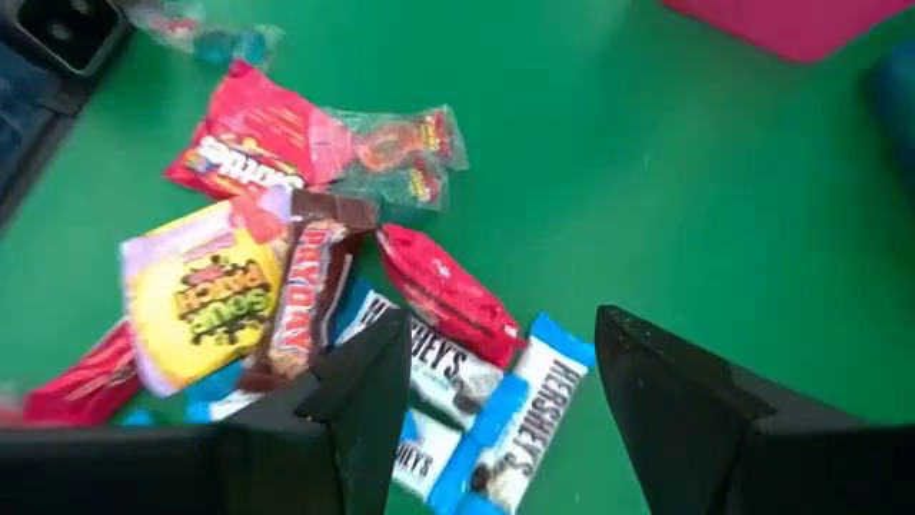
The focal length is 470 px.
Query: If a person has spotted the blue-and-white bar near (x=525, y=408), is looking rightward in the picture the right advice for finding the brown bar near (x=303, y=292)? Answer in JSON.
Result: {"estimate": "no"}
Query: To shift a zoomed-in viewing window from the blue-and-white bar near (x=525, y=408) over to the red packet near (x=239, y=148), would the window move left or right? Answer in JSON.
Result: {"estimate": "left"}
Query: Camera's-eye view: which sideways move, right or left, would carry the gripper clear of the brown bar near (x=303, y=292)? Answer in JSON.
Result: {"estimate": "right"}
